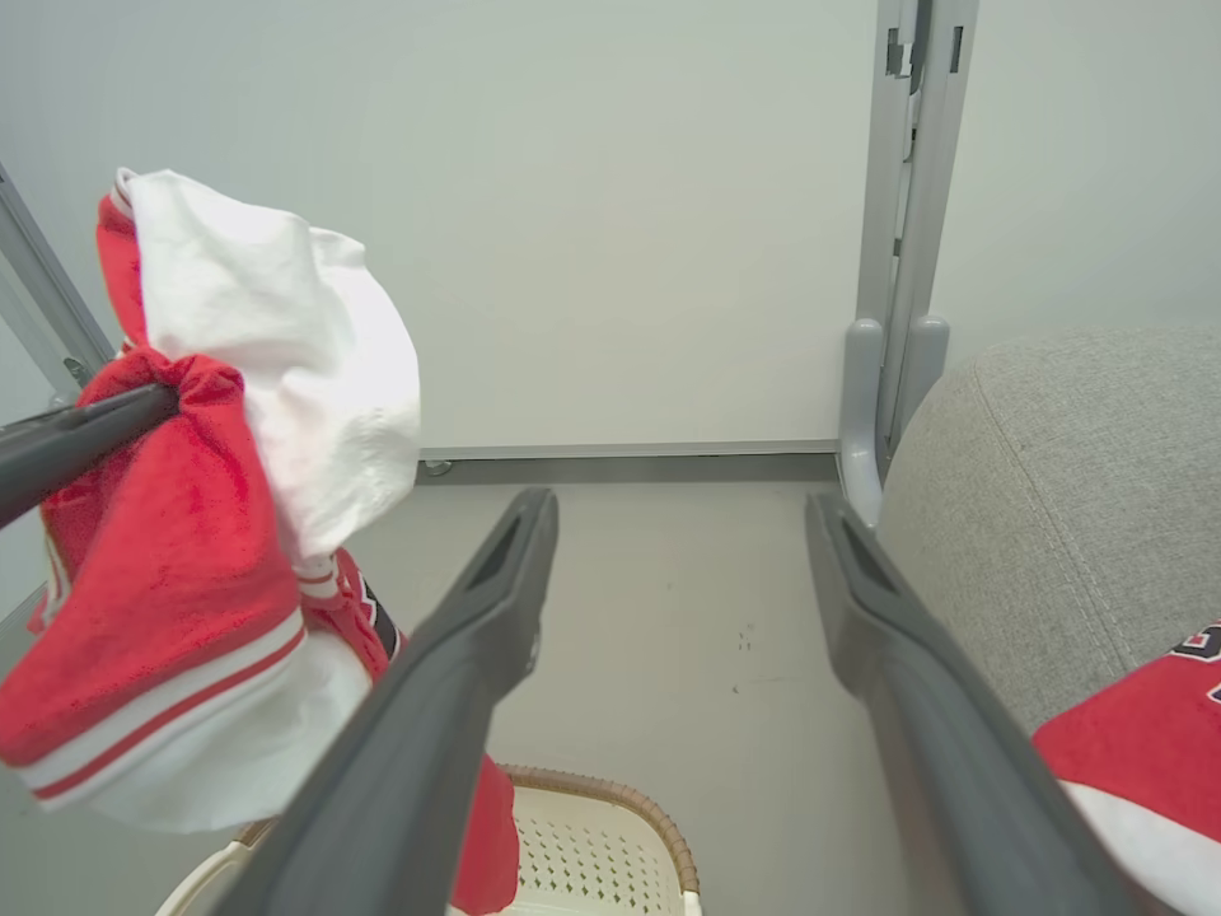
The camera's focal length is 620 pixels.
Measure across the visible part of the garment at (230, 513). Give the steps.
Actual size ≈ 18.2 cm
Edges: (159, 828), (298, 218)
Size in pixels = sqrt((298 - 159)^2 + (828 - 218)^2) = 626 px
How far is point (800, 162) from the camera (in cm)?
59.2
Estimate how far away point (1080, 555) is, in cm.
26.7
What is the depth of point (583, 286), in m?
0.69
